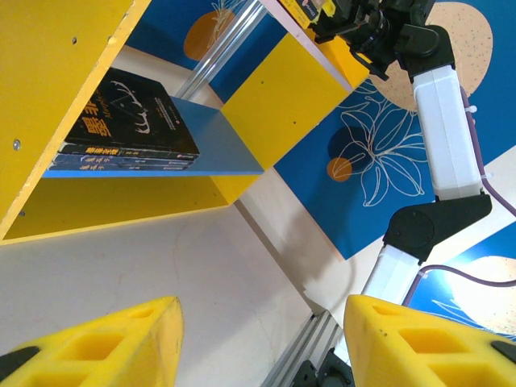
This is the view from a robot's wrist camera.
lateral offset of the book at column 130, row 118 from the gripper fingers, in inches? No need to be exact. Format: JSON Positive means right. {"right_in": -7}
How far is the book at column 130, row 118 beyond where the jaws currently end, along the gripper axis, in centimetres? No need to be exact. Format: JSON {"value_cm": 33}
